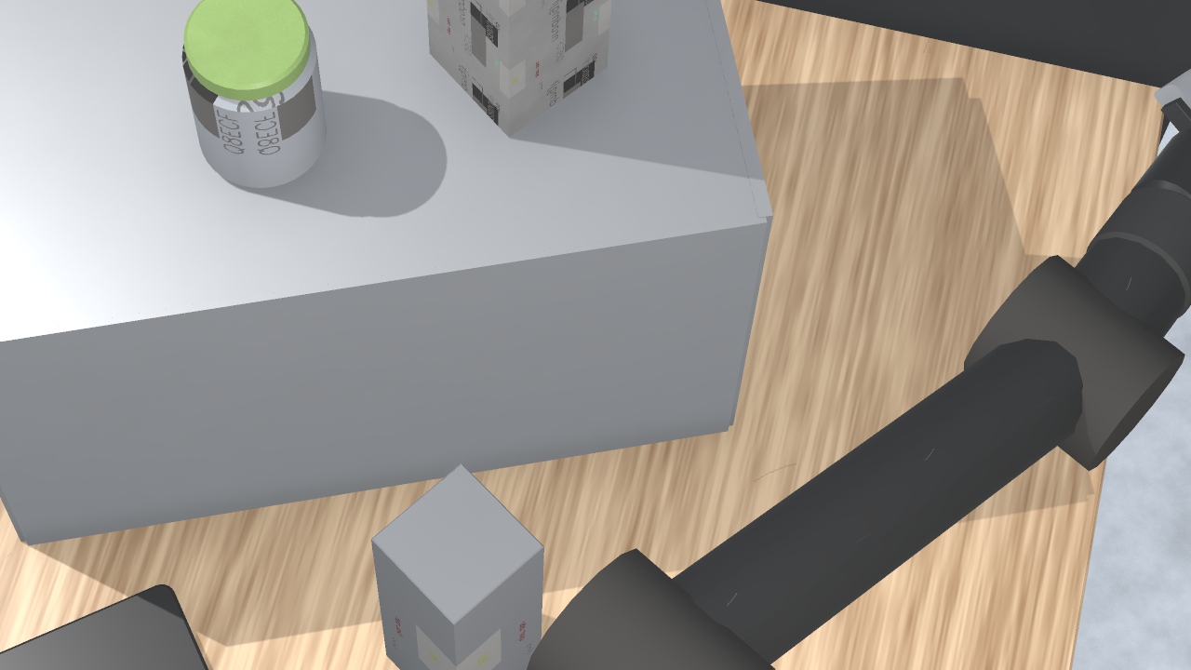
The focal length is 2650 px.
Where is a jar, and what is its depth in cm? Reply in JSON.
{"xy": [254, 89], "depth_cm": 136.8}
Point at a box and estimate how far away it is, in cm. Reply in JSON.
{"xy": [459, 582], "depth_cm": 146.0}
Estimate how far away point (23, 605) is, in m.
1.661
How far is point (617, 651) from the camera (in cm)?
121.4
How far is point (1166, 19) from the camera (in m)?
1.772
